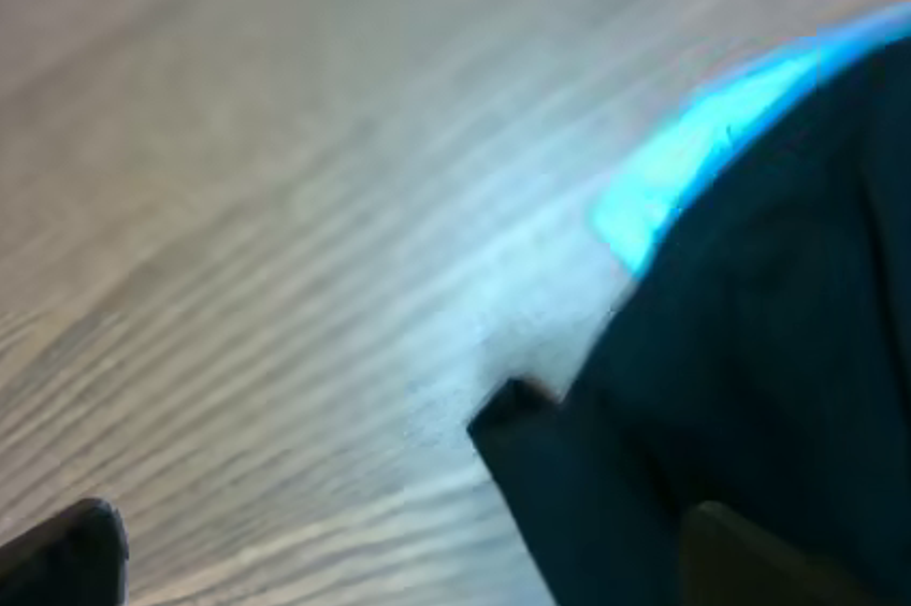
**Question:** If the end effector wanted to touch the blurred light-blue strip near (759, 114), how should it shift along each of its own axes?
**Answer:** 10.3 centimetres to the right, 3.2 centimetres up, 13.0 centimetres forward

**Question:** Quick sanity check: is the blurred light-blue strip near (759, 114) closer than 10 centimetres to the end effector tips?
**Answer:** No

